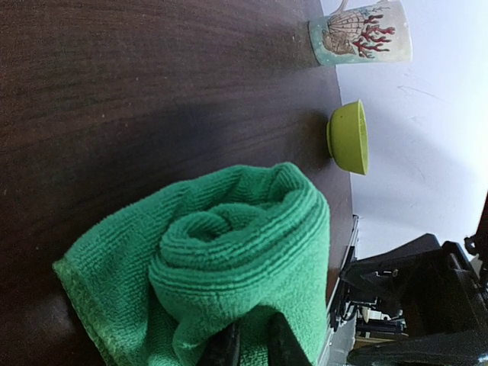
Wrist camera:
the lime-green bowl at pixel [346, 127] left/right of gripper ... Right
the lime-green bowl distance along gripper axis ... 26 cm
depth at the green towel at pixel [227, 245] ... 7 cm
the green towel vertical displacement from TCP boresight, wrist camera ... Up by 4 cm
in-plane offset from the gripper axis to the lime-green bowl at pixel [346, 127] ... Right by 12 cm, up by 3 cm
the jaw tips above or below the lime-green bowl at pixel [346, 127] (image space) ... Below
